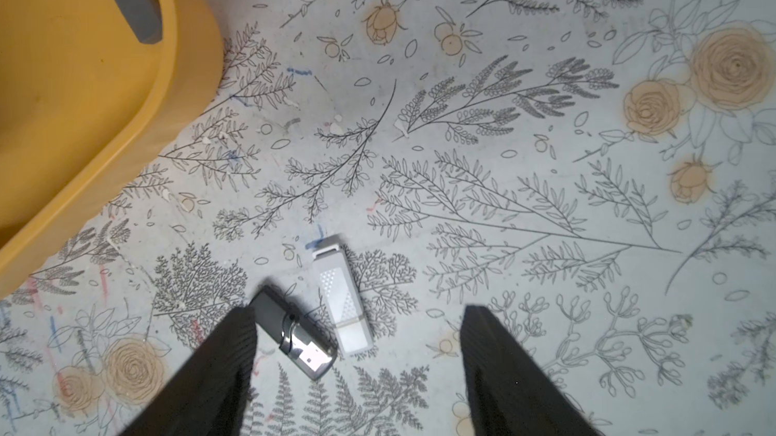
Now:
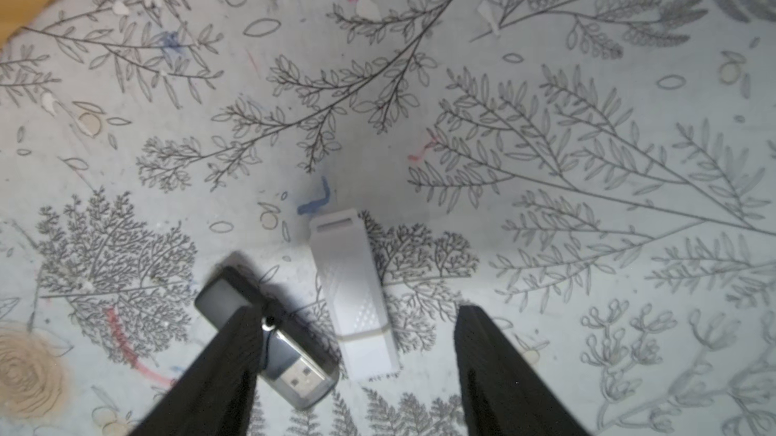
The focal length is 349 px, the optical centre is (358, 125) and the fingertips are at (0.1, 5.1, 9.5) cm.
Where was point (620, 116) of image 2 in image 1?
[484, 175]
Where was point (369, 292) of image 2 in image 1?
[349, 294]
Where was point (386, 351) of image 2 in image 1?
[363, 333]
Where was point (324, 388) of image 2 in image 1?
[327, 364]
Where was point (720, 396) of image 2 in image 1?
[591, 357]
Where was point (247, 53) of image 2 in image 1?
[273, 158]
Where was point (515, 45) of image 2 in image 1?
[418, 141]
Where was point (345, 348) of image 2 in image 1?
[340, 337]
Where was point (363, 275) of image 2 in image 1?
[344, 283]
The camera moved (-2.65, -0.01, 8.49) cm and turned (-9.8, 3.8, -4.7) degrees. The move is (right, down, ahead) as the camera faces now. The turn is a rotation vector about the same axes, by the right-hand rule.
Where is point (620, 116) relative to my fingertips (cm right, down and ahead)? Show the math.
Same point in image 1: (484, 175)
Lens distortion: small
Corrected for the turn = (484, 175) rotated by (9.8, -3.8, 4.7) degrees = (455, 123)
Shift in x = 455 − 620 = -165 px
Pixels from centre = 455 − 358 = 97 px
Depth = (focal length × move right − pixels from centre × move ahead) ÷ shift = (349 × (-2.65) − 97 × 8.49) ÷ (-165) = (-924.85 − 823.53) ÷ (-165) = -1748.38 ÷ (-165) = 10.6 cm
Right of the camera = (x − centre x) × depth ÷ focal length = (620 − 358) × 10.6 ÷ 349 = 8.0 cm
Down from the camera = (y − centre y) × depth ÷ focal length = (116 − 125) × 10.6 ÷ 349 = -0.3 cm
From the fingertips = (right, down, depth) − fingertips = (8.0, -0.3, 10.6) − (0.1, 5.1, 9.5) = (7.9, -5.4, 1.1) cm
Would closing now pinch that exact spot? no
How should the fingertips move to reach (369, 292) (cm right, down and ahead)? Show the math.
Same point in image 1: (349, 294)
Lens distortion: small, but non-square pixels can throw off triangulation
Depth by eye ≈ 11.0 cm
Right of the camera ≈ 0.3 cm
Down from the camera ≈ 4.9 cm
From the fingertips = (right, down, depth) − fingertips = (0.3, 4.9, 11.0) − (0.1, 5.1, 9.5) = (0.2, -0.2, 1.5) cm
Would closing now pinch that exact spot? maybe
